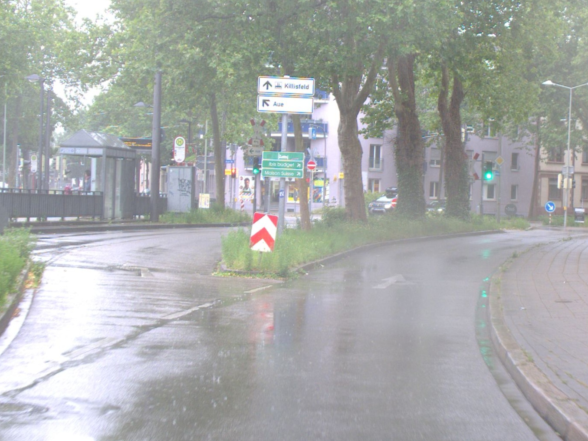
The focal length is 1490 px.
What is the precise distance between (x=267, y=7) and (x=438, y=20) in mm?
7789

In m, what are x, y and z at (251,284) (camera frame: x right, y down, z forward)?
(-0.86, 1.30, 30.25)

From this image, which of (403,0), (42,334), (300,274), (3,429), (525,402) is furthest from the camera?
(403,0)

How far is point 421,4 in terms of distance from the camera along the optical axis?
1501 inches

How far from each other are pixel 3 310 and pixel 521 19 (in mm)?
44521

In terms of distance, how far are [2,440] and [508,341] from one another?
8.36m

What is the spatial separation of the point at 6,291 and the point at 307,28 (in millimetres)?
25952

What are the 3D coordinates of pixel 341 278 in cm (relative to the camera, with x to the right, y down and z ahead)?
(114, 139, 3577)

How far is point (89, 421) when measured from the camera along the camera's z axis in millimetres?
9873

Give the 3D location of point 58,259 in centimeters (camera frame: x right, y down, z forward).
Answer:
(-378, 62, 2391)

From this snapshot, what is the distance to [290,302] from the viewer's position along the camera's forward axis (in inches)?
1198

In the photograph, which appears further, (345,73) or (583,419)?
(345,73)

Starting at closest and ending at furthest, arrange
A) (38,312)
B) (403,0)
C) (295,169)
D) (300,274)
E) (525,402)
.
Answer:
(525,402), (38,312), (300,274), (295,169), (403,0)

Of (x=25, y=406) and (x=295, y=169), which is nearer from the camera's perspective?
(x=25, y=406)

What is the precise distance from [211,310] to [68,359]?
54.7 ft

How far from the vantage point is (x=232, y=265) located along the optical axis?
31.9 meters

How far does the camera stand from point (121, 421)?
394 inches

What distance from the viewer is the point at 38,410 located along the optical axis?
10.5 m

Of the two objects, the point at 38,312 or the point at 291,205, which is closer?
the point at 38,312

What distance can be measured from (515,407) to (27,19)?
7147 centimetres

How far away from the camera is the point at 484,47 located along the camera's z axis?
5284cm

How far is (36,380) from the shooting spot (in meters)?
12.0

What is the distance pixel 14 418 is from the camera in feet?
33.0
